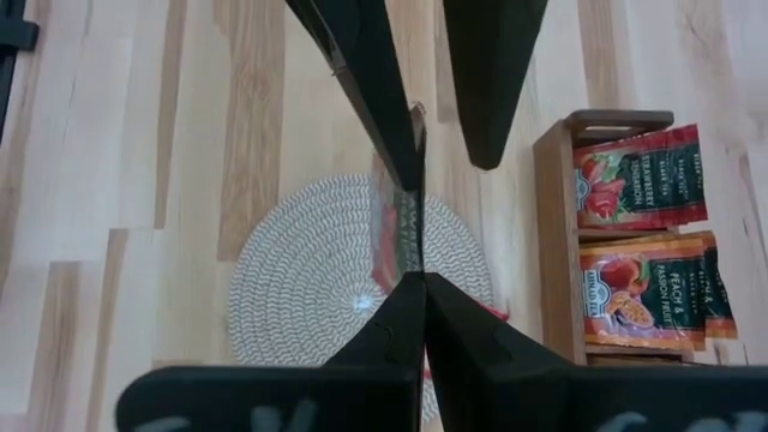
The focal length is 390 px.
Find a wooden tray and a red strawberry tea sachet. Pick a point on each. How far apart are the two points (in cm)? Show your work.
Wooden tray: at (593, 126), depth ≈ 27.0 cm
Red strawberry tea sachet: at (639, 173), depth ≈ 26.8 cm
Difference across the image ≈ 4.5 cm
Depth difference = 27.0 − 26.8 = 0.2 cm
Total distance = √(difference across the image² + depth difference²) = √(4.5² + 0.2²) = 4.5 cm
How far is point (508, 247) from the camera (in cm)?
30.9
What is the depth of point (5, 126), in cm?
32.1
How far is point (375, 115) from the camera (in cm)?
8.9
